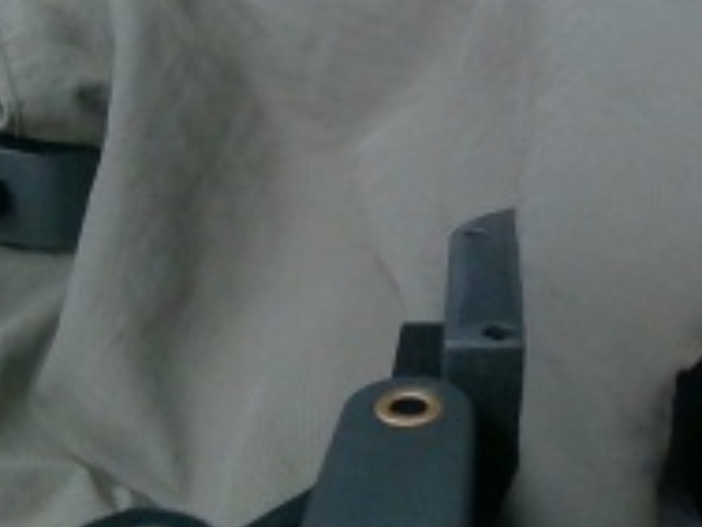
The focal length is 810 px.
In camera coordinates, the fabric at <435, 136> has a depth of 0.17 m.
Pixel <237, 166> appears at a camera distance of 0.19 m.
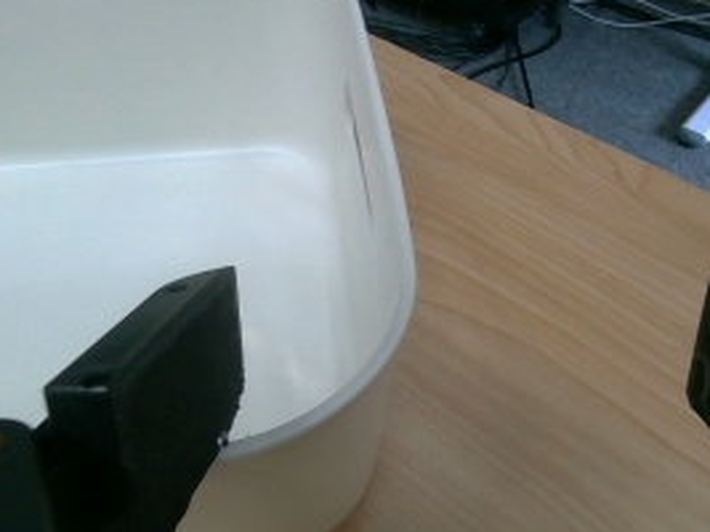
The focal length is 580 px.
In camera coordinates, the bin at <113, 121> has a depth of 0.27 m.
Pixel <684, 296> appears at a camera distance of 0.22 m.
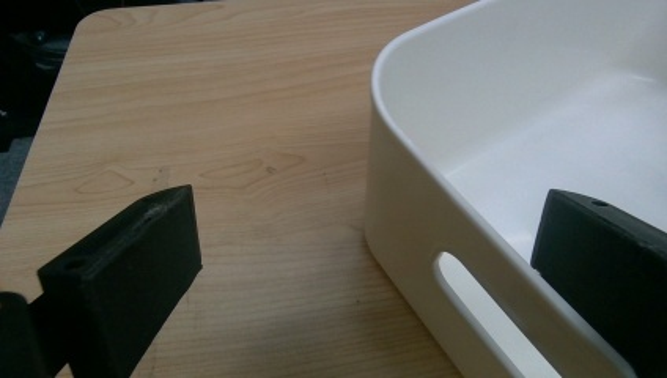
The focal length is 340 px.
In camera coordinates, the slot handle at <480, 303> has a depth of 0.16 m.
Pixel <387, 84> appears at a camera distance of 0.13 m.
